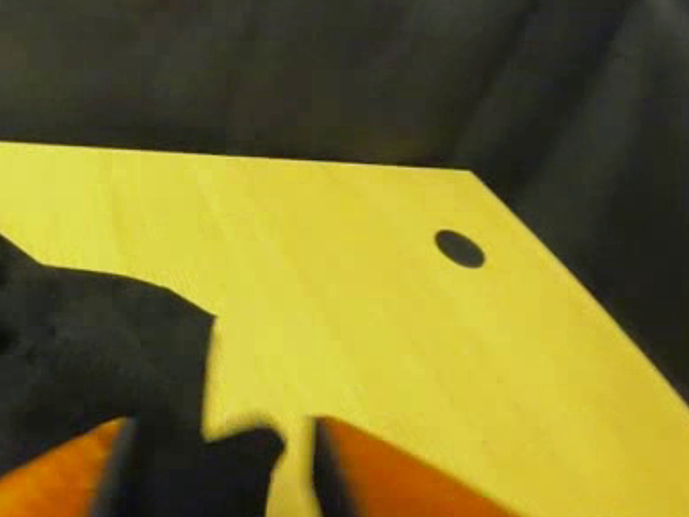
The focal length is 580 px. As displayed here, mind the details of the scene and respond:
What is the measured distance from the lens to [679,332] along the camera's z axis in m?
0.922

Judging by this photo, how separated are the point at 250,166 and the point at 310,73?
0.165 meters

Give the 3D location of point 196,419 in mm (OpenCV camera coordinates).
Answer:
(-70, 95, 270)

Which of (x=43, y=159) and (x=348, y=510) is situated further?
(x=43, y=159)

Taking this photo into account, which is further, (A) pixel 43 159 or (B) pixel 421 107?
(B) pixel 421 107

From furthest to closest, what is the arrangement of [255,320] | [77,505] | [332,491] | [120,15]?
[120,15] → [255,320] → [332,491] → [77,505]

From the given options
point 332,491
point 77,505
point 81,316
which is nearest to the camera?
point 77,505

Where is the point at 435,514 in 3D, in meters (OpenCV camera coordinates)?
(0.020, 0.056, 0.099)

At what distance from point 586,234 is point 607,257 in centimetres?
6.8

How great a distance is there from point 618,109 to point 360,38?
604 millimetres

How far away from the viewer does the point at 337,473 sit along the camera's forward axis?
11.6 cm

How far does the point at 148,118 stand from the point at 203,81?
7.2 centimetres

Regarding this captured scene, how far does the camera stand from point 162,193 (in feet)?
1.386

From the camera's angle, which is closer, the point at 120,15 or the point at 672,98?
the point at 120,15

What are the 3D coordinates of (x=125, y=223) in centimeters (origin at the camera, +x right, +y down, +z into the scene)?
(-15.3, -2.5, 37.4)

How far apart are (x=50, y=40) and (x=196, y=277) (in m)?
0.289

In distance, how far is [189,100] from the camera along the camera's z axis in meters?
0.536

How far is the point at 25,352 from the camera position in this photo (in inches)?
9.55

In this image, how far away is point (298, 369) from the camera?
327 millimetres

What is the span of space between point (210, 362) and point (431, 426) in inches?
5.47

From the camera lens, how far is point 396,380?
0.352m

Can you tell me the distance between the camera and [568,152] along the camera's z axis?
98.7 cm

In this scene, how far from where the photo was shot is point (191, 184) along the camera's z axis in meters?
0.448
